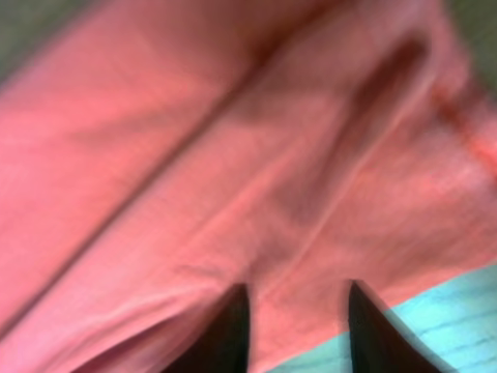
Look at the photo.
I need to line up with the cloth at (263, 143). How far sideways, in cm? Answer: 1.6 centimeters left
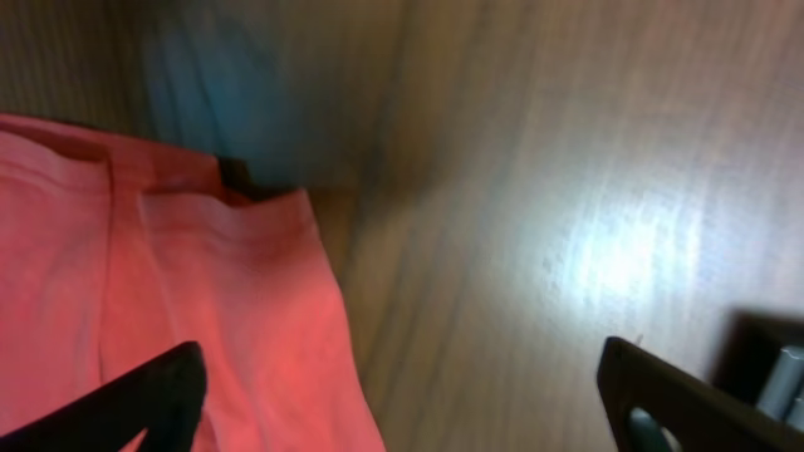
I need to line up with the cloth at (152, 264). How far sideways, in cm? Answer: 11.1 centimeters left
